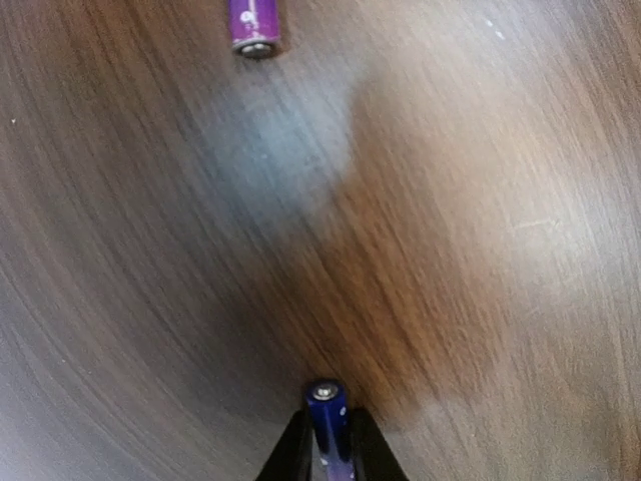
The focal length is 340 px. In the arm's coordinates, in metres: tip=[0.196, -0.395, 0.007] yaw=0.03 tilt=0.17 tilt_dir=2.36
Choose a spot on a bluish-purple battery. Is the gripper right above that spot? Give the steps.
Bluish-purple battery: pixel (254, 27)
Where the gripper would land: (332, 425)
Offset right in the picture ≈ -0.015 m
Offset up in the picture ≈ 0.102 m
Picture right, in the arm's axes = (cos(yaw), sin(yaw)) = (cos(0.03), sin(0.03)) = (1.000, 0.030)
Picture up, in the arm's axes = (-sin(yaw), cos(yaw)) = (-0.030, 1.000)
Move = offset right * picture right + offset up * picture up = -0.015 * (1.000, 0.030) + 0.102 * (-0.030, 1.000) = (-0.018, 0.102) m
Target = tip + move = (0.196, -0.395) + (-0.018, 0.102) = (0.178, -0.293) m
Distance to move = sqrt((-0.018)^2 + 0.102^2) = 0.104 m
Lined up (within 0.02 m)? 0.104 >= 0.02, so no
